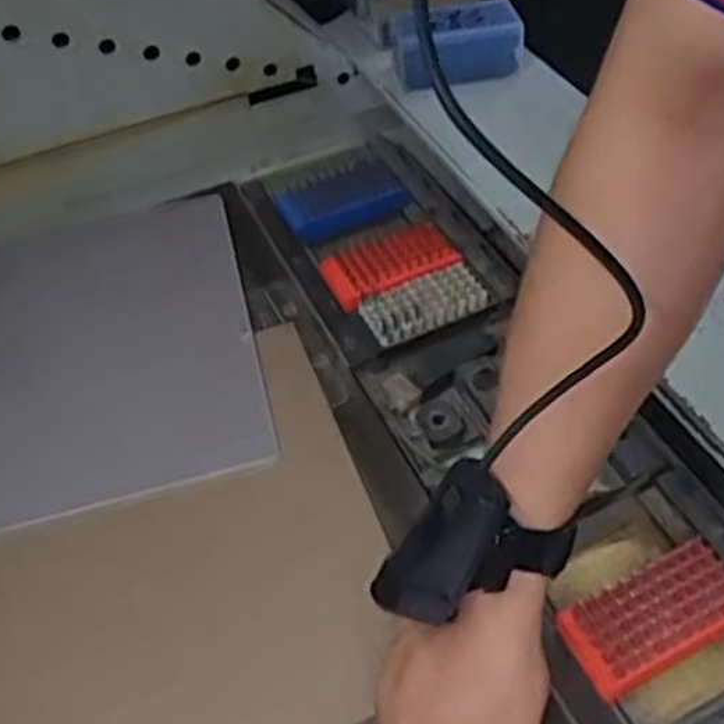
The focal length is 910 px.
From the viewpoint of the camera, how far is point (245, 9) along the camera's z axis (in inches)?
33.76

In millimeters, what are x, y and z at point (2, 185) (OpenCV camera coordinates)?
(-342, -169, 886)

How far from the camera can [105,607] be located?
1.992ft

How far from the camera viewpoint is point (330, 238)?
2.852 ft

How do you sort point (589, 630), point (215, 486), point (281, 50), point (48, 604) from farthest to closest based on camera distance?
point (281, 50)
point (215, 486)
point (48, 604)
point (589, 630)

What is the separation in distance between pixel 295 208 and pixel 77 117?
8.97 inches

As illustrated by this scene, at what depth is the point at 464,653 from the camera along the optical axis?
446mm

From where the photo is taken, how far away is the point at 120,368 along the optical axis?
955 millimetres

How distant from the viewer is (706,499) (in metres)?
0.60

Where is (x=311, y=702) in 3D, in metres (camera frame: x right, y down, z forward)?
(-0.031, 0.212, 0.587)

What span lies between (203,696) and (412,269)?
37.0 cm

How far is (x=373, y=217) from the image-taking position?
0.86 metres

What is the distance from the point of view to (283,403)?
27.70 inches

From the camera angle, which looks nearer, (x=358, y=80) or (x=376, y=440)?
(x=376, y=440)

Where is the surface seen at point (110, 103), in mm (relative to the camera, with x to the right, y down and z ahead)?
(-236, -244, 864)

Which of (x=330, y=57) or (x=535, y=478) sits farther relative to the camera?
(x=330, y=57)

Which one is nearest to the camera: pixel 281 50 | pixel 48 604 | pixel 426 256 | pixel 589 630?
pixel 589 630

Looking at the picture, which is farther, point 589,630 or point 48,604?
point 48,604

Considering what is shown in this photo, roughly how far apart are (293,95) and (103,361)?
335 mm

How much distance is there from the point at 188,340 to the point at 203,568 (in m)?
0.38

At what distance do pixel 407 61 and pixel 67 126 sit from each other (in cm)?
32.7

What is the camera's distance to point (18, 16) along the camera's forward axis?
0.78m
